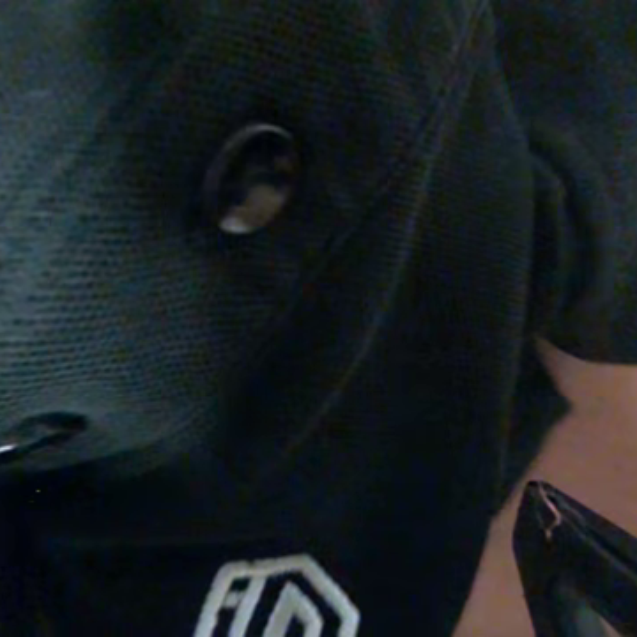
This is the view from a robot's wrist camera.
Input: Which way and how far, on each of its three axes, should the hand travel to reach the white logo seen at (271, 593)?
Output: 0.001 metres to the right; 0.006 metres down; 0.008 metres back.
